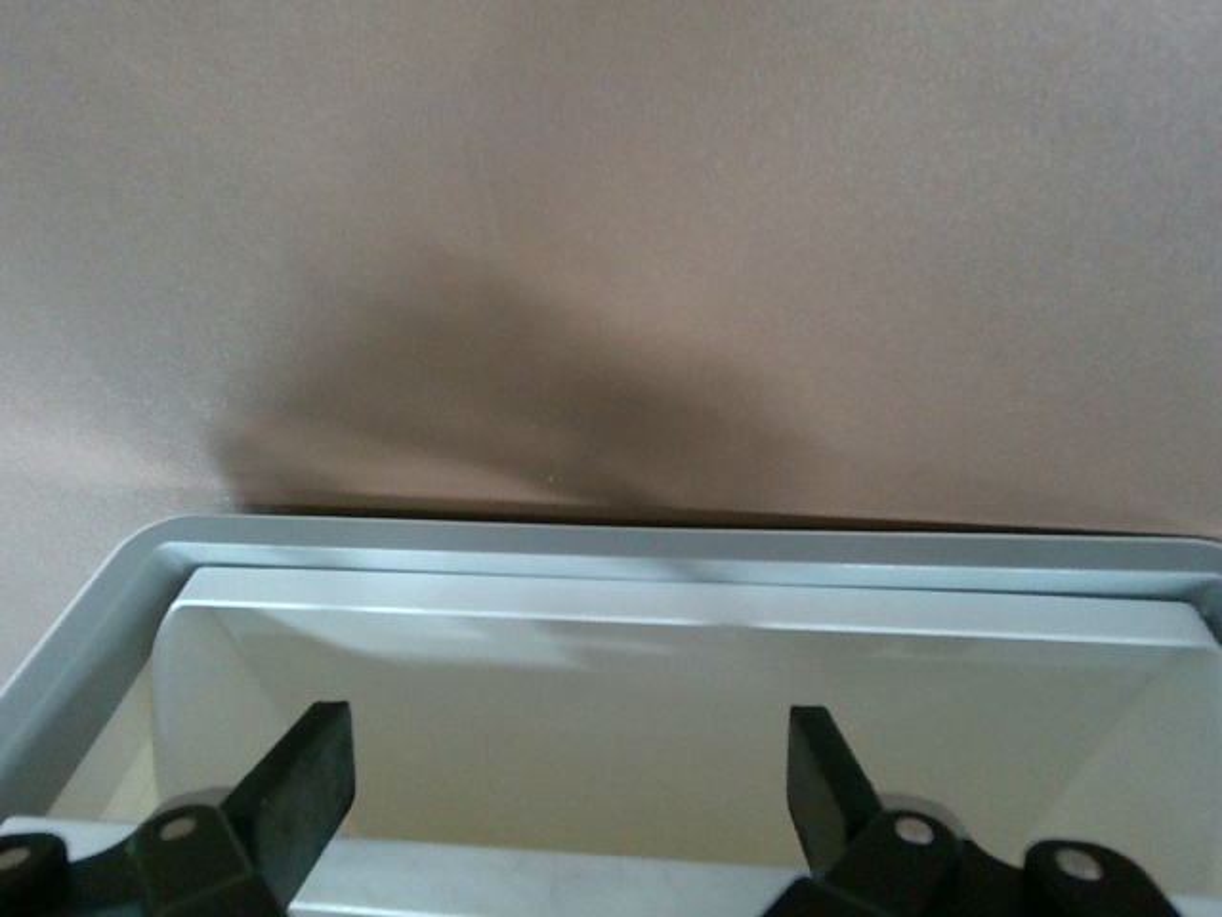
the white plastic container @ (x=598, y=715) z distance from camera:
0.226 m
